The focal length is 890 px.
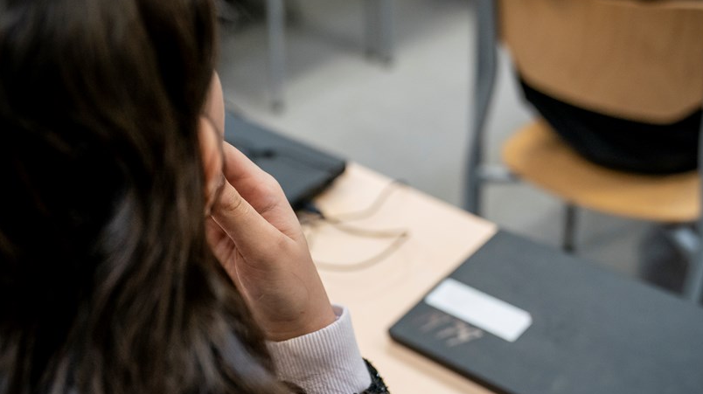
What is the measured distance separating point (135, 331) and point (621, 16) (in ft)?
3.59

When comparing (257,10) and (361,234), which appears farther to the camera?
(257,10)

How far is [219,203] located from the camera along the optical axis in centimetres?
67

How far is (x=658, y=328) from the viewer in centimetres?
92

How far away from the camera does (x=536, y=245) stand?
1044mm

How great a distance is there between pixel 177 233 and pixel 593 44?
109 cm

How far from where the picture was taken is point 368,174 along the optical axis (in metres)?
1.21

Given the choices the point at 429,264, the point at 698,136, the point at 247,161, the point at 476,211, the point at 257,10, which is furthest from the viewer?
the point at 257,10

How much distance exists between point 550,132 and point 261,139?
30.4 inches

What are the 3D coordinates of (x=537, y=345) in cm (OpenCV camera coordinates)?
(19, 15, 91)

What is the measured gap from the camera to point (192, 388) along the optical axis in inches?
20.6

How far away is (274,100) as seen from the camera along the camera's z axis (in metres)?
2.71

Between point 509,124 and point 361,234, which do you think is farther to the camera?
point 509,124

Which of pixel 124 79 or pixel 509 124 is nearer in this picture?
pixel 124 79

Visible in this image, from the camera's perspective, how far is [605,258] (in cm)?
205

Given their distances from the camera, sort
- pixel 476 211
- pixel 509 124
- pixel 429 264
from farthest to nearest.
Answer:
1. pixel 509 124
2. pixel 476 211
3. pixel 429 264

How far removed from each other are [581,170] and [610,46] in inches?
11.5

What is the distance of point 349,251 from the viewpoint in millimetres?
1078

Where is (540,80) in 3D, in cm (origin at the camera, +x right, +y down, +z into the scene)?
(34, -21, 158)

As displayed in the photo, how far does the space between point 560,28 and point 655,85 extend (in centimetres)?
18

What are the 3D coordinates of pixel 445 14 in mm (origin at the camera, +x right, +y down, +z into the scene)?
(346, -673, 3267)

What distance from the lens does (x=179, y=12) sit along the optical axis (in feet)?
1.56

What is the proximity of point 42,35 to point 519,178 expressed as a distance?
4.41 feet
